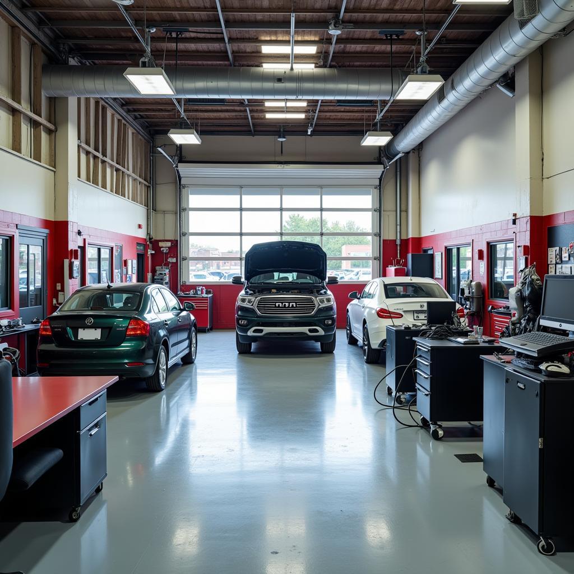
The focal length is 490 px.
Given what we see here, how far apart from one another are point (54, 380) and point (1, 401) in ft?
5.27

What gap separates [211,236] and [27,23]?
814 cm

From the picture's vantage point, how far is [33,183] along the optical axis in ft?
27.2

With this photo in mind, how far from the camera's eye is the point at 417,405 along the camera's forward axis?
200 inches

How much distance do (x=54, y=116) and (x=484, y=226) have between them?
8.66 m

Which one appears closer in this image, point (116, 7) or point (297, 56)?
point (116, 7)

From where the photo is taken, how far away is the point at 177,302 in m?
7.97

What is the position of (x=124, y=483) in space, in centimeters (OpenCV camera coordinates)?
(-120, 146, 363)

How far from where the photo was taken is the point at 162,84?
7.62 meters

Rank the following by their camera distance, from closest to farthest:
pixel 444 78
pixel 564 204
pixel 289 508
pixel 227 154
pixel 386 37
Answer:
1. pixel 289 508
2. pixel 564 204
3. pixel 386 37
4. pixel 444 78
5. pixel 227 154

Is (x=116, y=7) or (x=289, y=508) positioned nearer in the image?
(x=289, y=508)

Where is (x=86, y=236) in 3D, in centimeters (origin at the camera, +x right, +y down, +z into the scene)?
(-419, -106, 1021)

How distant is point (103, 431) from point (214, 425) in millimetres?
1720

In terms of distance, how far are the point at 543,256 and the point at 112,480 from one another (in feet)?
23.6

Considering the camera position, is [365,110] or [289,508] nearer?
[289,508]

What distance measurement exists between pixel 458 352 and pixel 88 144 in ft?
30.5

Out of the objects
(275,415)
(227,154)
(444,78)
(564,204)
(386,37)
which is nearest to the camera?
(275,415)

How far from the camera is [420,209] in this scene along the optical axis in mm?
14812

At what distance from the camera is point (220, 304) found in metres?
15.1

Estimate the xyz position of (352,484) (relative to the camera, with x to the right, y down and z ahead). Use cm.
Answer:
(48, 145, 361)

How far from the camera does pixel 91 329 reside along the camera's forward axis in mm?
5801

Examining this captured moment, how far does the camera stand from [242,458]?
4129mm

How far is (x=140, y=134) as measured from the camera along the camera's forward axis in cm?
1442
